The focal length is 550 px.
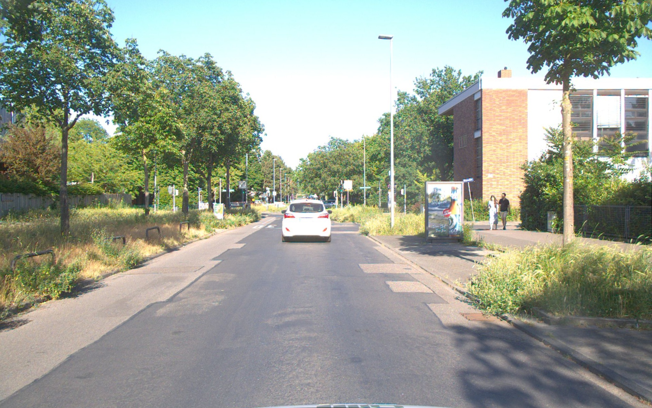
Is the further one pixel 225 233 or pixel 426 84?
pixel 426 84

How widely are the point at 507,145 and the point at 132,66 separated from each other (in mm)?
32139

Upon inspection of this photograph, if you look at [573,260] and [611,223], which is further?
[611,223]

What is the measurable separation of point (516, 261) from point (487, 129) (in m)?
34.8

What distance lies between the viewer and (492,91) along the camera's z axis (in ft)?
138

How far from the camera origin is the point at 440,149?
56988 mm

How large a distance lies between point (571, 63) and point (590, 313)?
158 inches

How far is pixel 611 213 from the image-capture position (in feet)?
58.9

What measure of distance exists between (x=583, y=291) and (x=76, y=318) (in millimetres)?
6764

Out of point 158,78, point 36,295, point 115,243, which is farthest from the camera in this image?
point 158,78

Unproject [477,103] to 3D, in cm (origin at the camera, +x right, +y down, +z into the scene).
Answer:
(1173, -740, 4390)

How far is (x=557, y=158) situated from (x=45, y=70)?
742 inches

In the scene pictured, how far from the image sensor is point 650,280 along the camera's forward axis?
22.2 ft

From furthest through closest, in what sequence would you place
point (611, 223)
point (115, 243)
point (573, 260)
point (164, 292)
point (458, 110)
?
1. point (458, 110)
2. point (611, 223)
3. point (115, 243)
4. point (164, 292)
5. point (573, 260)

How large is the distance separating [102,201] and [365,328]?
41905 mm

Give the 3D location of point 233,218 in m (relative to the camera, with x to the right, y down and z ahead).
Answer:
(-6.57, 1.10, 36.63)

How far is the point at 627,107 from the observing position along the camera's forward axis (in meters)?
42.9

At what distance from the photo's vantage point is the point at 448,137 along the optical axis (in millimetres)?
59910

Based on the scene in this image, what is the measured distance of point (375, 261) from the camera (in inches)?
552

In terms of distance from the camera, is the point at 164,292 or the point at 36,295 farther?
the point at 164,292

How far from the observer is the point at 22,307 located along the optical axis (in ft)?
26.6

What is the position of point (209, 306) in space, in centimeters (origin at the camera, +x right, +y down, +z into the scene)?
(-180, 149, 810)

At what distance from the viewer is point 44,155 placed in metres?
35.2
